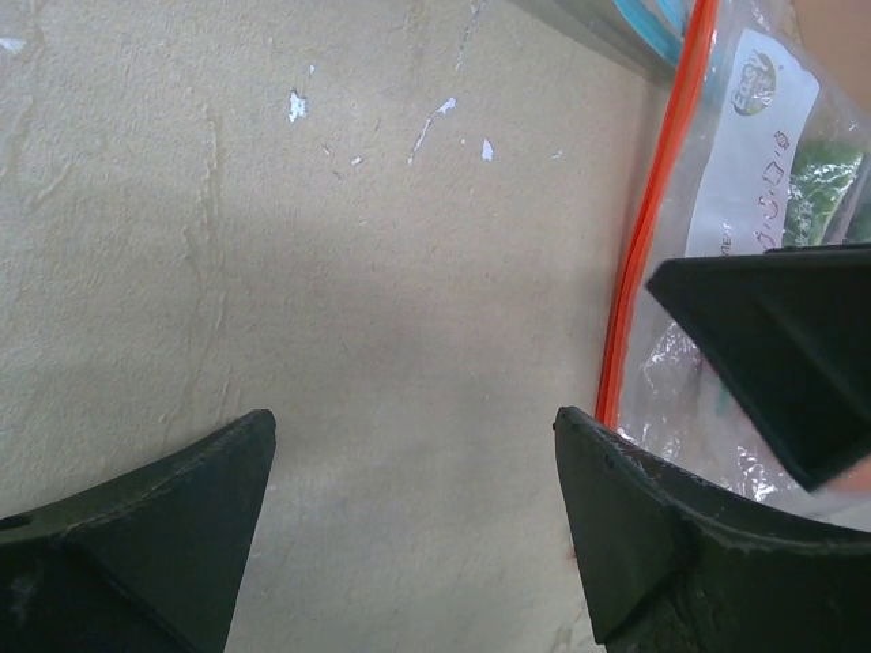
[request] tool tip to the orange zip strip, distance please
Use cm.
[reply] 20.0
